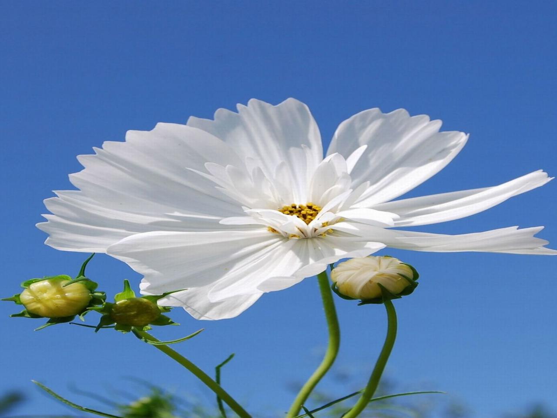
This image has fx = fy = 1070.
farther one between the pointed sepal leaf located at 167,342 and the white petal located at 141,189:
white petal
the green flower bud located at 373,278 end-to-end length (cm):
1.2
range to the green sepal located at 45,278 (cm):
15.9
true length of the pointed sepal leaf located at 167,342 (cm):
1.0
